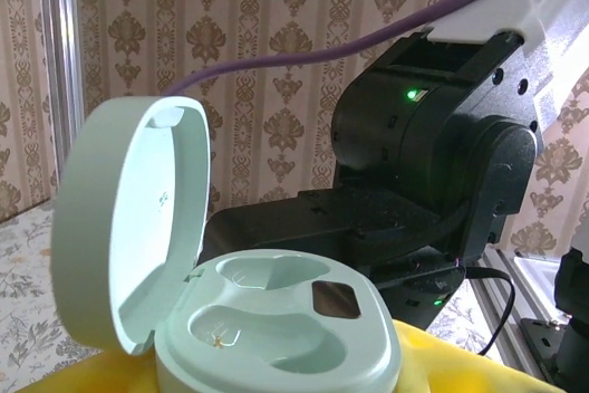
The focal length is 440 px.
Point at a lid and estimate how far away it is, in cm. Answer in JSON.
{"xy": [141, 226], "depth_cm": 7.9}
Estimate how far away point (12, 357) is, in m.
0.41
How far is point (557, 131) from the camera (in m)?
0.64
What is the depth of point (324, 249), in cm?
17.1
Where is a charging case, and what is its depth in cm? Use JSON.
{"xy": [274, 341], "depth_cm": 7.0}
